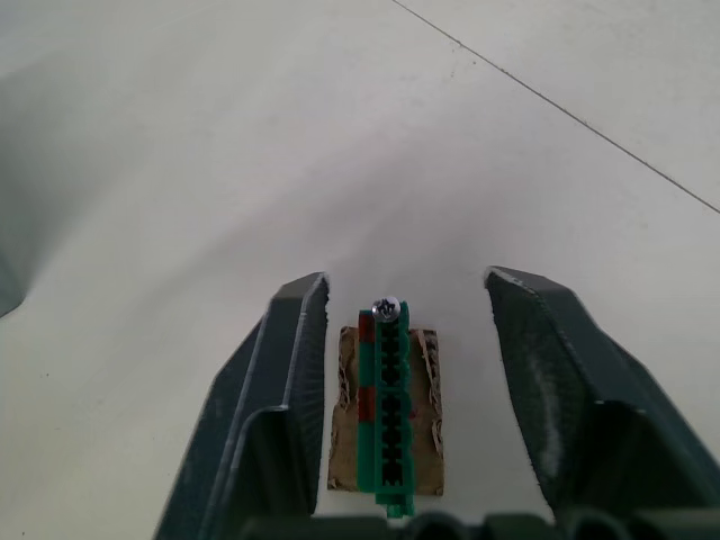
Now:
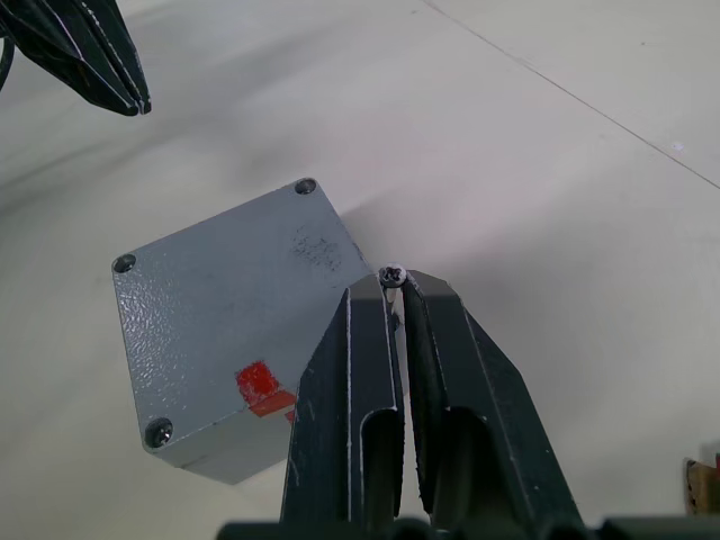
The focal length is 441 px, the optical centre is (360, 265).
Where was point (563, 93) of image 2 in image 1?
out of view
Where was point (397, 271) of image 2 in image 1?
on the gripper
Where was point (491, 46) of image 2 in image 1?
out of view
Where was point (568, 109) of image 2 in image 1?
out of view
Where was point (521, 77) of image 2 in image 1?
out of view
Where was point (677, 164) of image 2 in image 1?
[427, 30]
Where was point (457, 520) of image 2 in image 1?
on the gripper
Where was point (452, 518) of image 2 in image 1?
on the gripper
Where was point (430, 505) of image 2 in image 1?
on the gripper
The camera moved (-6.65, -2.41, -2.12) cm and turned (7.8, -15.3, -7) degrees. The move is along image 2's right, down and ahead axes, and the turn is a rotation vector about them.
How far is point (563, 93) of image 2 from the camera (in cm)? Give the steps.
Same point in image 1: out of view, so can't triangulate
Depth ≈ 27.4 cm
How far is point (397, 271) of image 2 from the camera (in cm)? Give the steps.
Same point in image 1: it moves with the camera, so can't triangulate
Depth ≈ 9.9 cm
